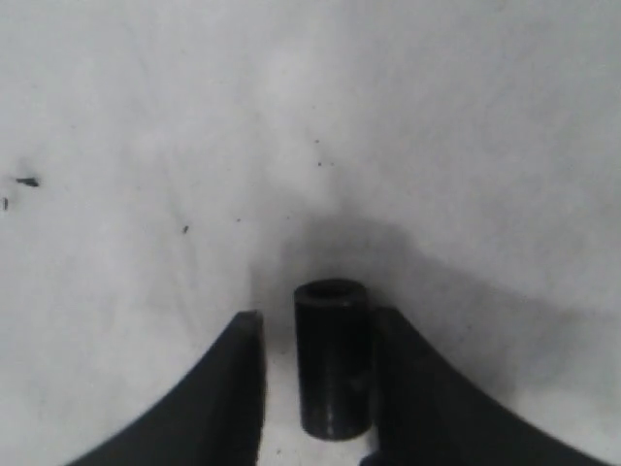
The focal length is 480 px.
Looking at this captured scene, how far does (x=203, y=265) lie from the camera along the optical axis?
131mm

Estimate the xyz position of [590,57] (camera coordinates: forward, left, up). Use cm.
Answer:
(10.6, -6.1, 3.4)

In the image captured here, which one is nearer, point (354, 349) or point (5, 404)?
point (354, 349)

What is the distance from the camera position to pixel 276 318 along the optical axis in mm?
130

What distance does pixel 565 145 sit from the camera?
0.110 metres

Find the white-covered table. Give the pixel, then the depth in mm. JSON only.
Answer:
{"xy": [438, 116], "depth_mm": 114}

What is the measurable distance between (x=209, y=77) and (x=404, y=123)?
0.050 metres

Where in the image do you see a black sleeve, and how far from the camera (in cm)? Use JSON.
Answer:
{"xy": [333, 374], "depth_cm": 10.6}

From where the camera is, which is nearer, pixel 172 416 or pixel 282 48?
pixel 172 416

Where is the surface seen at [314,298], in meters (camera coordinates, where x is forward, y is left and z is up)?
(0.110, -0.001, -0.020)

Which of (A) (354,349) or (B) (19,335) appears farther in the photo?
(B) (19,335)

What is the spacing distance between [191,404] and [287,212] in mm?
57

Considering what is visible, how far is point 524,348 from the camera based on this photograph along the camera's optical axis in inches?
4.71

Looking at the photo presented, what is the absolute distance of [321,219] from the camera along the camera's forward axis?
0.122m

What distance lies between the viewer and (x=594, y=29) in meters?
0.105

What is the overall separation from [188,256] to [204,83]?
0.047 metres

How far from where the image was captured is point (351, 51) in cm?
11.4

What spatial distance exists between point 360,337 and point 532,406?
5.1 cm

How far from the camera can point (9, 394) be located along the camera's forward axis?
0.147 meters
